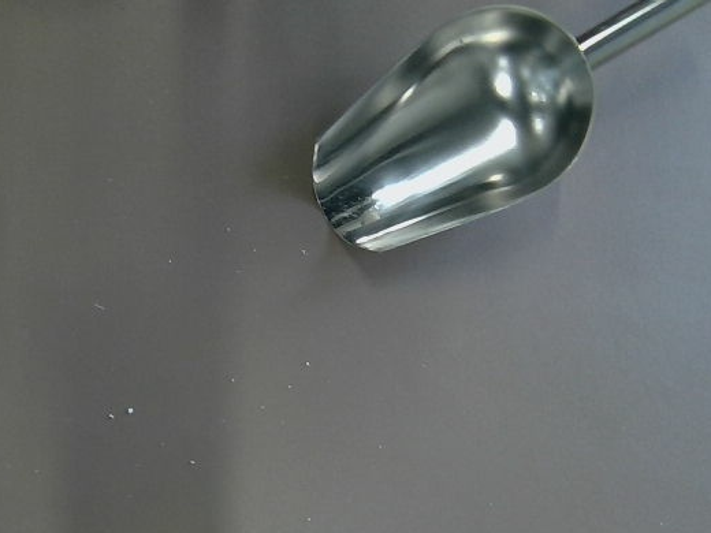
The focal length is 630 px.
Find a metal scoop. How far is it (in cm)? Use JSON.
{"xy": [481, 116], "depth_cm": 32.9}
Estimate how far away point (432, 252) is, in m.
0.36
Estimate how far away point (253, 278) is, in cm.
35.7
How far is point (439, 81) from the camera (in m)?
0.33
